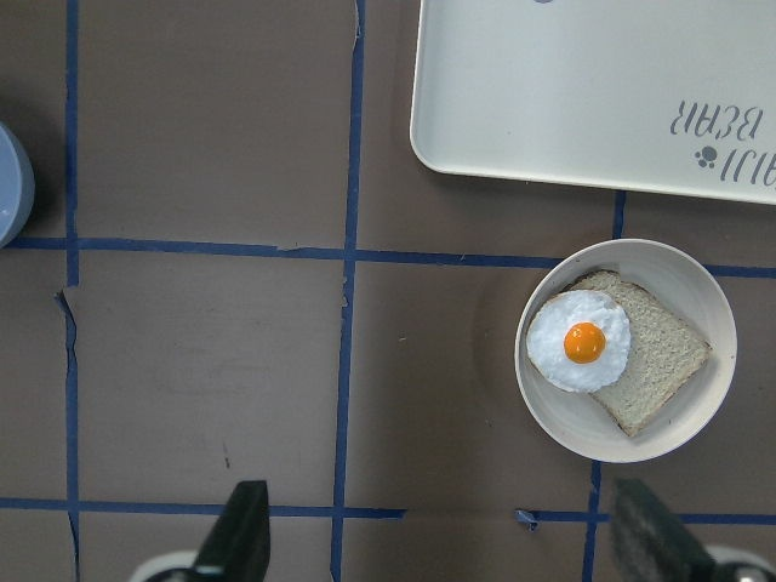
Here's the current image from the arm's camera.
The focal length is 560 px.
The egg is roughly 3.6 inches across.
The estimated distance from the egg seen at (x=577, y=340) to the bread seen at (x=669, y=351) is 3.6 inches.
